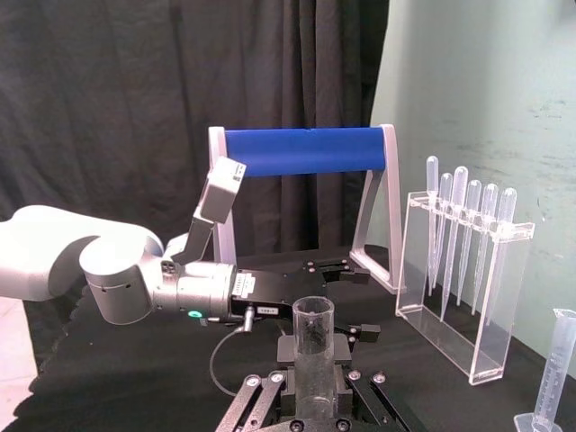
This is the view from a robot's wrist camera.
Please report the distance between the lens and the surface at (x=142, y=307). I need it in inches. 13.8 inches
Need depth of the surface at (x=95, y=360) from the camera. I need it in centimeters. 45.4 centimeters
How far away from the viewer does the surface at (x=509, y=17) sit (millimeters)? 764 millimeters
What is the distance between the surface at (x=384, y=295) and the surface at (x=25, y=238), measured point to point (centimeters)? 50.2 centimeters
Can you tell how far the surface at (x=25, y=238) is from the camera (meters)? 0.330 meters
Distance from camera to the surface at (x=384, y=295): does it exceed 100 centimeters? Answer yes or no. no
